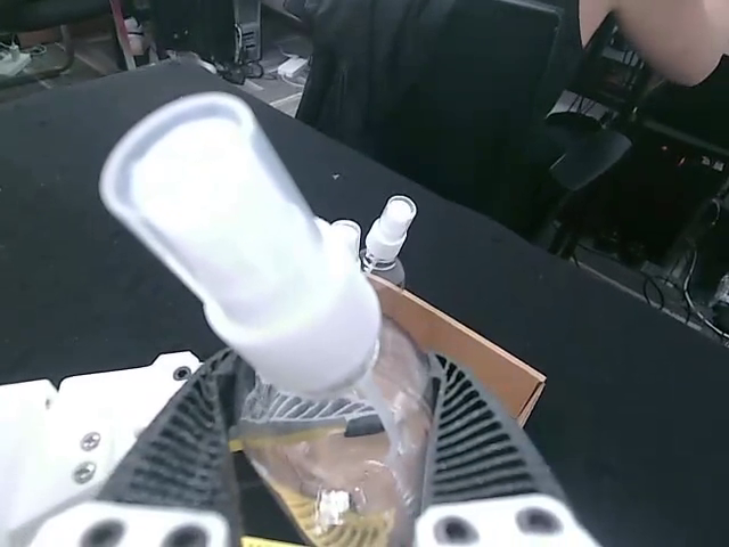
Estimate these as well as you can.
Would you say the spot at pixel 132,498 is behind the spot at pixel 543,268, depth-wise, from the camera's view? nope
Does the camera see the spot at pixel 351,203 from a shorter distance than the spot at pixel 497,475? nope
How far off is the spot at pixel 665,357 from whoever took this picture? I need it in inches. about 16.3 inches
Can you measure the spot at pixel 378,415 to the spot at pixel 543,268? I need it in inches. about 15.8 inches
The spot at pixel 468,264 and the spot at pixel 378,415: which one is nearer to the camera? the spot at pixel 378,415
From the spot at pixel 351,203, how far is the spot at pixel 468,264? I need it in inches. about 5.1 inches
